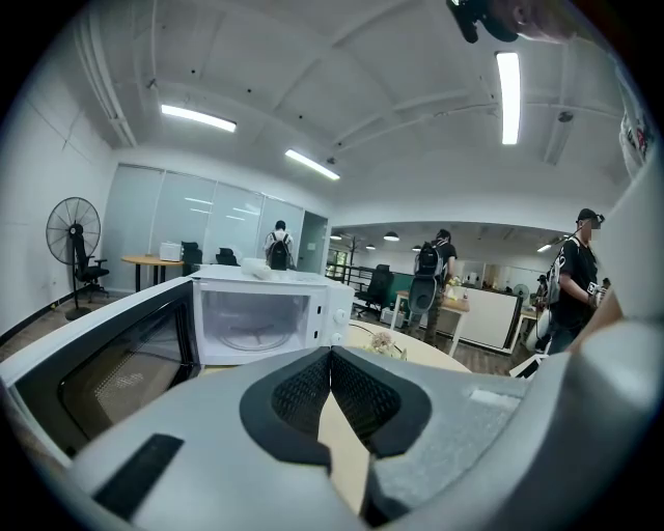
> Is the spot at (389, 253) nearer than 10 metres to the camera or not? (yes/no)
yes
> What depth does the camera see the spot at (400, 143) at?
2.75 metres, roughly.
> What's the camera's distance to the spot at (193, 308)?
Looks like 0.29 metres.
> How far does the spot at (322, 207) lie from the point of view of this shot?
I'd say 4.63 metres.
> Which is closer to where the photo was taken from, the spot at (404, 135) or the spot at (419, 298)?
That's the spot at (419, 298).
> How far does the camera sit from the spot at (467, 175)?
Approximately 2.27 metres.
